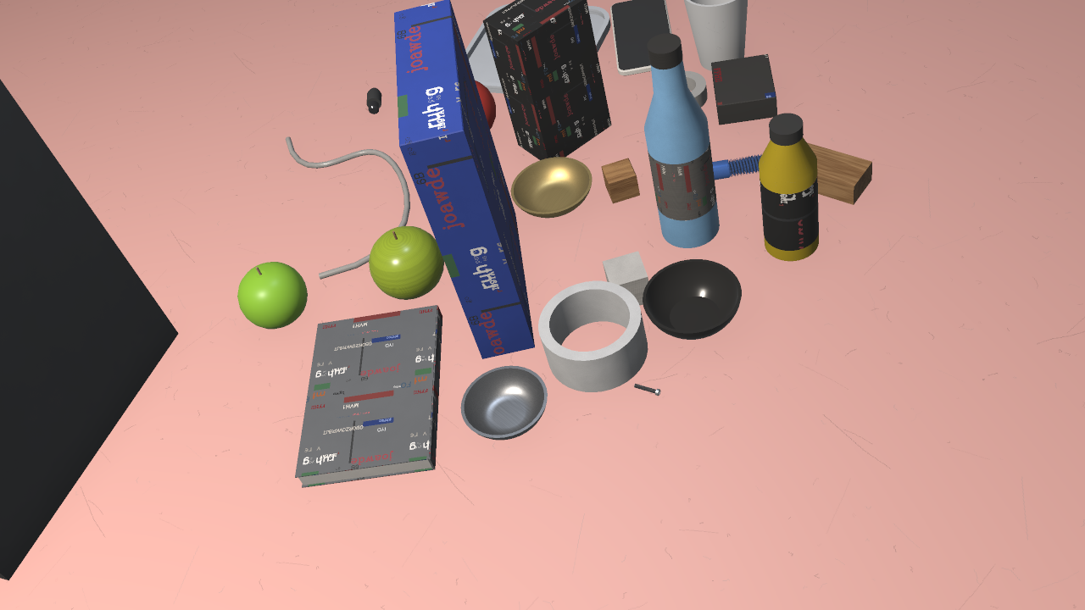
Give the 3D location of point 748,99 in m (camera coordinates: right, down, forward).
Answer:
(0.227, -0.227, 1.206)

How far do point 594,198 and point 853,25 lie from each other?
0.395 metres

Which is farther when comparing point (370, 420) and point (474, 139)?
point (370, 420)

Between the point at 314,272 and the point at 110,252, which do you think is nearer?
the point at 110,252

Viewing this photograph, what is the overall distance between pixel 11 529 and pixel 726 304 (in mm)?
698

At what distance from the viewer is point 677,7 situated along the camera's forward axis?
139.8 centimetres

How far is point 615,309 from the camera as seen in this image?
41.38 inches

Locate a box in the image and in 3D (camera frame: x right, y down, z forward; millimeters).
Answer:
[549,74], at (8, -246, 1165)

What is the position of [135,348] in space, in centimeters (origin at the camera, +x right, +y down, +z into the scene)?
(-42.0, 4.5, 112.7)

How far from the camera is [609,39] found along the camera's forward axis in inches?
54.40

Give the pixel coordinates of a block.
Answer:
(627, 274)

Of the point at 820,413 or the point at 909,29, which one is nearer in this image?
the point at 820,413

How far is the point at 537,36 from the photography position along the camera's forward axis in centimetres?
112.8

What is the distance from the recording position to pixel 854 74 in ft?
4.075

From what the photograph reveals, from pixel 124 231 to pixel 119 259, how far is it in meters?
0.251

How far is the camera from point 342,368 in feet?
3.535

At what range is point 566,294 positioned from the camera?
104.2 cm

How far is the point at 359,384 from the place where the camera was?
1.060 meters

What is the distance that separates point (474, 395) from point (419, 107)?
0.917ft
